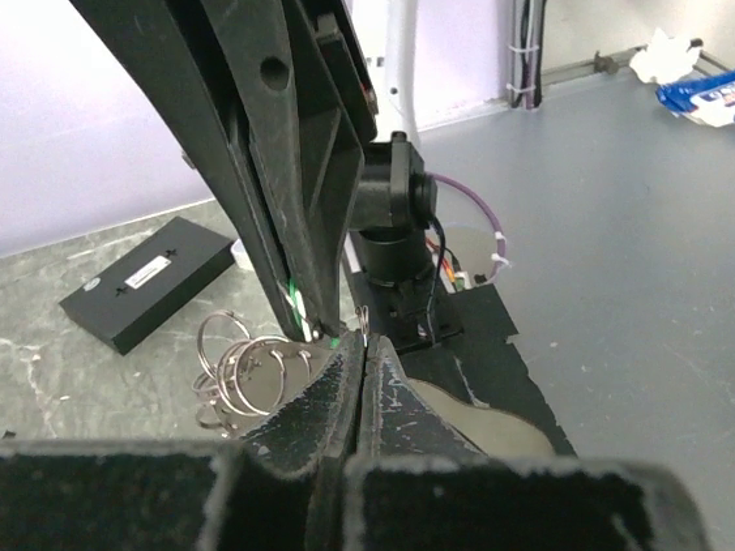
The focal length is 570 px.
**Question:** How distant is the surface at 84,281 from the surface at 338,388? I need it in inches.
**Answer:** about 24.7 in

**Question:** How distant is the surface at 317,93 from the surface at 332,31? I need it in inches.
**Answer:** about 0.8 in

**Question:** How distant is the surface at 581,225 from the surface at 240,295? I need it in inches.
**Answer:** about 14.1 in

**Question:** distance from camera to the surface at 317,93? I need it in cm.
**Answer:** about 18.9 cm

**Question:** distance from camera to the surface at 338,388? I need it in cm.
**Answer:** about 10.3 cm

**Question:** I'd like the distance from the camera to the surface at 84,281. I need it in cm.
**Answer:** about 64.6 cm

